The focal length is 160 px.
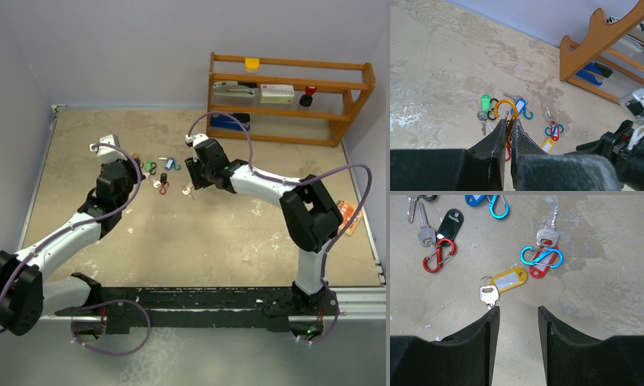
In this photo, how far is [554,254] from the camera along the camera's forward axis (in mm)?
189

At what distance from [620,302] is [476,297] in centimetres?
18.6

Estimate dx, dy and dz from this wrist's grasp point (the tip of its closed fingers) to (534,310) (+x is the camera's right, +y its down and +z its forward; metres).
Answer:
(0.021, 0.008, 0.054)

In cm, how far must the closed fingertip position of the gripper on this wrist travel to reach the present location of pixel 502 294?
5.9

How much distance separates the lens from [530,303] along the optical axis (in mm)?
203

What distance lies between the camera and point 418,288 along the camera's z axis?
208 mm

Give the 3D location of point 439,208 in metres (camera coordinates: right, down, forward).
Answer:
(-0.100, -0.105, 0.192)

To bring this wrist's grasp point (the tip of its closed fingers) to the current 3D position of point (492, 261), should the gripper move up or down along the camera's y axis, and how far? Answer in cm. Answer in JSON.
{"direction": "up", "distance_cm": 5.5}

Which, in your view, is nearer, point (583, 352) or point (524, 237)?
point (583, 352)

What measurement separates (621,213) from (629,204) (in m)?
0.01

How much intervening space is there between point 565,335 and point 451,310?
0.575ft

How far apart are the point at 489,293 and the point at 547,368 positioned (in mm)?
130

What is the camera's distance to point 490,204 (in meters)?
0.18

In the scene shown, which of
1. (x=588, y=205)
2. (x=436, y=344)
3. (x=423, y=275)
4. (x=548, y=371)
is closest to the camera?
(x=436, y=344)

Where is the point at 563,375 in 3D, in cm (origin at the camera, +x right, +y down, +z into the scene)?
(1.9, 3.7, 6.8)

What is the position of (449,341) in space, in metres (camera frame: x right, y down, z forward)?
(-0.030, 0.021, 0.066)

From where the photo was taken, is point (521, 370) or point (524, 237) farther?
point (521, 370)

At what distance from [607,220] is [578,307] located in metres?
0.11

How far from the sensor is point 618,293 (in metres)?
0.20

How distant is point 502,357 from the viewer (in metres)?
0.21

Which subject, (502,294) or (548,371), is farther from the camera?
(502,294)

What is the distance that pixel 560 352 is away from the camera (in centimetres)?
6.7

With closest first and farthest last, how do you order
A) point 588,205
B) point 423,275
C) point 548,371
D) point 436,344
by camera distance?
point 436,344 → point 548,371 → point 588,205 → point 423,275

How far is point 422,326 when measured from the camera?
21.5 cm

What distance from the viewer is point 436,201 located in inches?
7.54

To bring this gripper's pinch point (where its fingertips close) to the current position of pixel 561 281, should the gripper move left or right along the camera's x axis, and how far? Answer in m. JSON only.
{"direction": "right", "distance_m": 0.054}

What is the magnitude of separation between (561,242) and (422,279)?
7.33 inches
